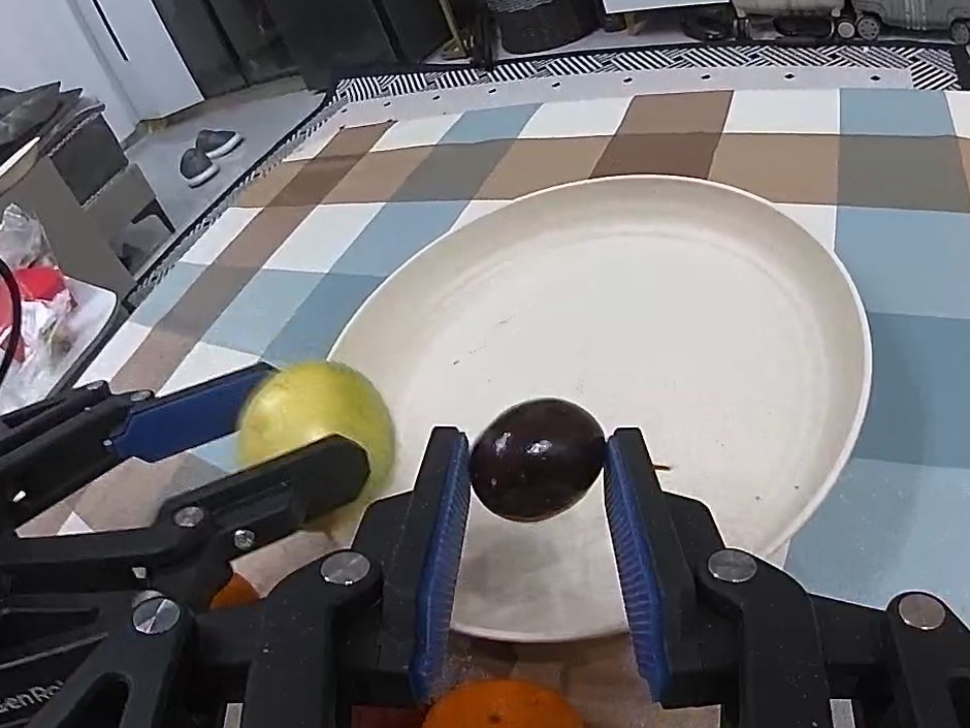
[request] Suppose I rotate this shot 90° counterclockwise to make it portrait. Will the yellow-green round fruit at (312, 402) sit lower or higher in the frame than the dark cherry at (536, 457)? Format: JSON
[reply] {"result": "lower"}
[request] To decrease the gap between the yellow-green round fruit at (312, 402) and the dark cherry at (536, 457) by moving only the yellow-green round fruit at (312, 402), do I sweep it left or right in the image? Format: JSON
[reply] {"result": "right"}
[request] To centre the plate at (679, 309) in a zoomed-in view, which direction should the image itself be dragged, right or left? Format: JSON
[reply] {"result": "left"}
